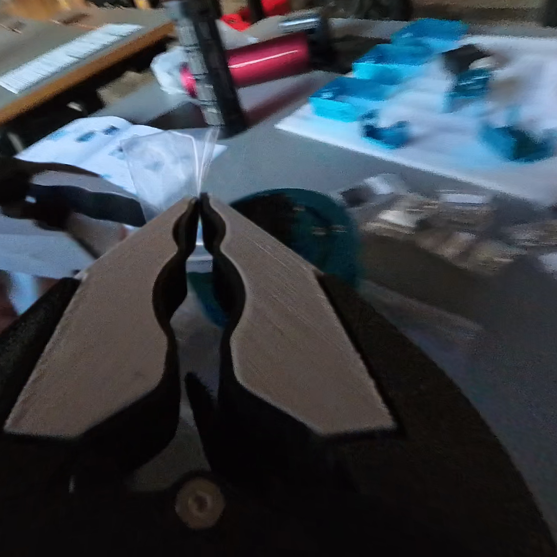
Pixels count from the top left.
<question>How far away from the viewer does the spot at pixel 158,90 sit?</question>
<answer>0.729 meters, roughly.</answer>
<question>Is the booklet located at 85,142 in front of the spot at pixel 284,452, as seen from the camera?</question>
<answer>Nope.</answer>
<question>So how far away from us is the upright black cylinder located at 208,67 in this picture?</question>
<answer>Close to 0.478 meters.</answer>
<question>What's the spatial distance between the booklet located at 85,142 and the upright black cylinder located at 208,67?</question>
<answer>roughly 0.269 meters</answer>
